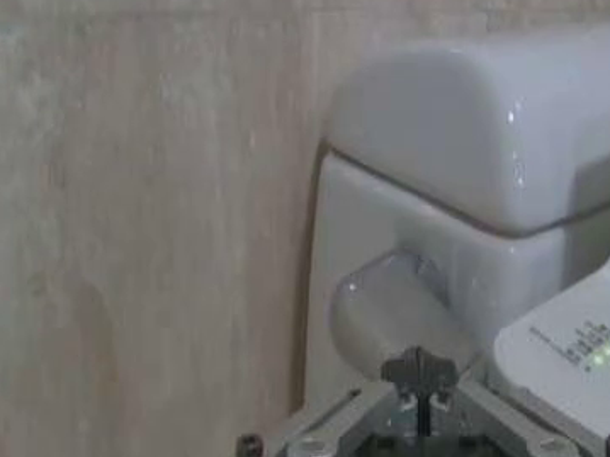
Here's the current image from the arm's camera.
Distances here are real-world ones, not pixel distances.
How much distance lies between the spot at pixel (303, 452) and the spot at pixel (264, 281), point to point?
~24.0 centimetres

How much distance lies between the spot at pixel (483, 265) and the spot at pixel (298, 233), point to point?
~15.5 centimetres

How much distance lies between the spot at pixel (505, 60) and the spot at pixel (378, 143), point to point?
~8.3 centimetres

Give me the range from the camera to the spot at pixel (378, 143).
~31.5 centimetres

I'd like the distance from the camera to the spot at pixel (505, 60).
~26.2 centimetres

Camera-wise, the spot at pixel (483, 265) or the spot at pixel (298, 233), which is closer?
the spot at pixel (483, 265)

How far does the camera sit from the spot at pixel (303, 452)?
~13.2 centimetres

